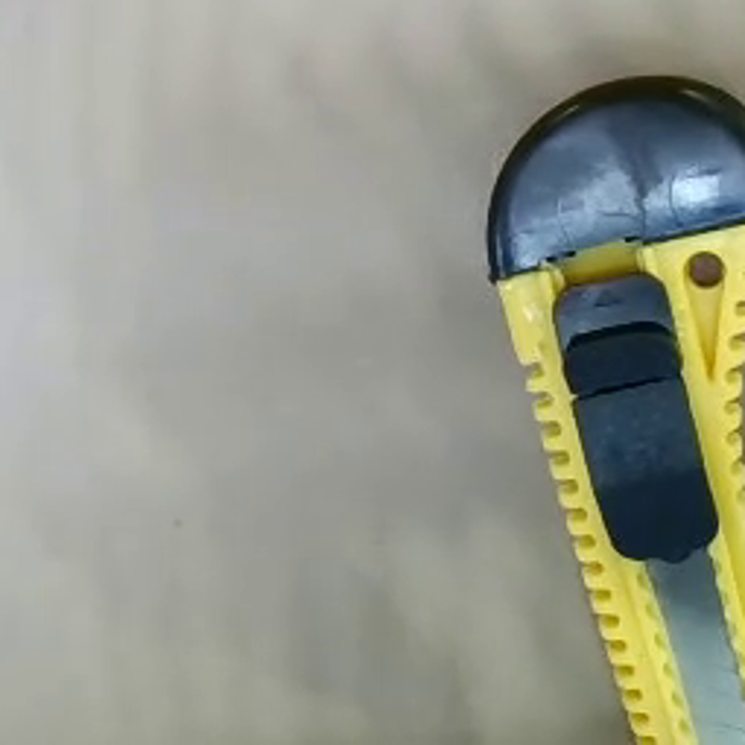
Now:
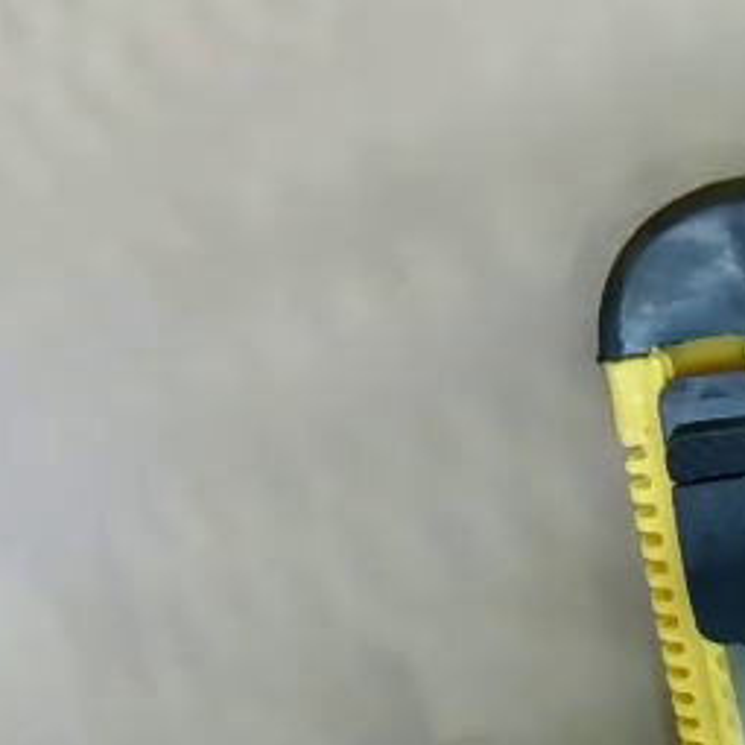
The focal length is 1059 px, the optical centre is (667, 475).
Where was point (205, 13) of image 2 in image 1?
[674, 5]
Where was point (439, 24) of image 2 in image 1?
out of view
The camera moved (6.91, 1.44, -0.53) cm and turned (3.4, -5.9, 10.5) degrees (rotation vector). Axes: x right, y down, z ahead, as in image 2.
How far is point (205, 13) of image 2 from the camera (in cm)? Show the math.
Match in image 1: (674, 5)
Lens distortion: too large to triangulate
Depth ≈ 13.1 cm
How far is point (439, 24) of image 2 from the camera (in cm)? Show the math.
Match in image 1: out of view, so can't triangulate
Depth ≈ 12.9 cm
